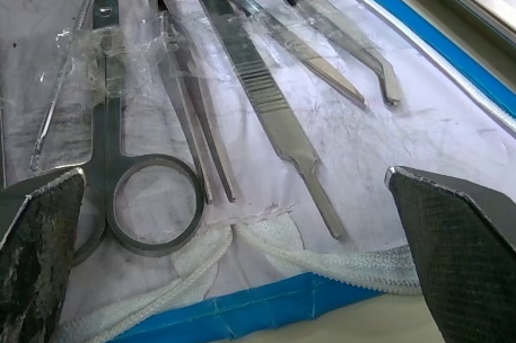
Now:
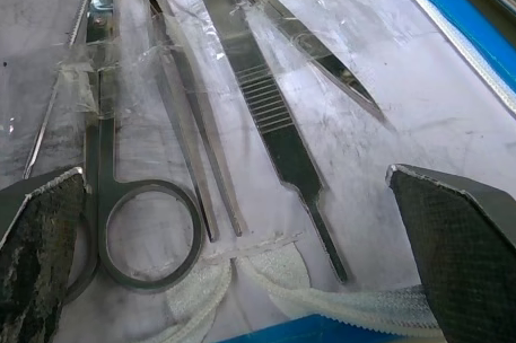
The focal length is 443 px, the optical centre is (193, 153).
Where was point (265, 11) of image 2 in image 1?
[261, 22]
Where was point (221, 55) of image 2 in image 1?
[221, 52]
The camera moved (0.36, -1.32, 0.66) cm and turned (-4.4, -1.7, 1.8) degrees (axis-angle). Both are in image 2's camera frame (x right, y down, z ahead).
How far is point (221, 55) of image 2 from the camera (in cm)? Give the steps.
In image 1: (221, 52)
Lens distortion: small
Without the rotation = (221, 52) rotated by (4.4, 1.7, -1.8) degrees = (231, 14)
Disparity in y = 14 - 55 = -41 px
Pixels from centre = 14 - 153 = -139 px
Depth = (focal length · move down - pixels from centre · move ahead) / disparity = (443 · (-1.32) - (-139) · 0.66) / (-41) = (-584.76 - (-91.74)) / (-41) = -493.02 / (-41) = 12.0 cm
